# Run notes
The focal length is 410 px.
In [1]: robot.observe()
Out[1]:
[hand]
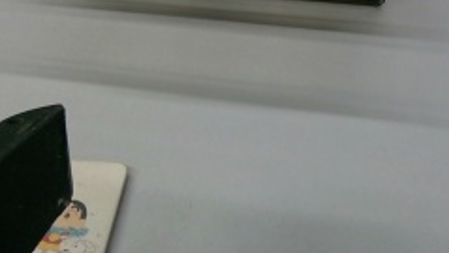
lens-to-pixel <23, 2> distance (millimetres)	294
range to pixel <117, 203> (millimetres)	188
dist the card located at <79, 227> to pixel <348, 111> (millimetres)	141
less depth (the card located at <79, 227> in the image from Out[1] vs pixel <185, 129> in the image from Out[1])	card located at <79, 227> in the image from Out[1]
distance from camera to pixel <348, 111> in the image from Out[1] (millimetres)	214
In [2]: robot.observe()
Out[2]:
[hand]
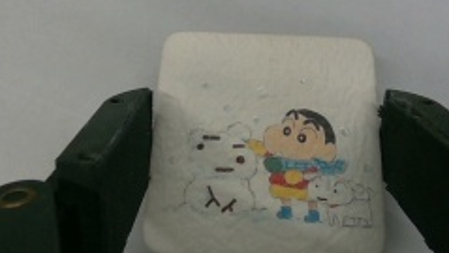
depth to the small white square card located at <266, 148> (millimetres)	94
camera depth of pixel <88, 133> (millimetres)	75
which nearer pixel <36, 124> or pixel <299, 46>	pixel <299, 46>
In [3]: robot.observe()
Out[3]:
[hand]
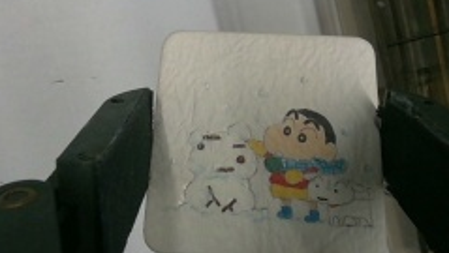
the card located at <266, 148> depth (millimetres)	98
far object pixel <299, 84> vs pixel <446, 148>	pixel <299, 84>
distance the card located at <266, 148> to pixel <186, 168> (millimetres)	19
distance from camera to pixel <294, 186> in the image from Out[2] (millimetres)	91
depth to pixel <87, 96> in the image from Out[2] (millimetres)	126
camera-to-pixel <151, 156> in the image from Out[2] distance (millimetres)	95
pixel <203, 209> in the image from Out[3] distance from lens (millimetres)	97
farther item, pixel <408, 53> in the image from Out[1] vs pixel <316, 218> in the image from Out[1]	pixel <408, 53> in the image from Out[1]
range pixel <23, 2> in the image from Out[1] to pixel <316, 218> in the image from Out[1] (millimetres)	255
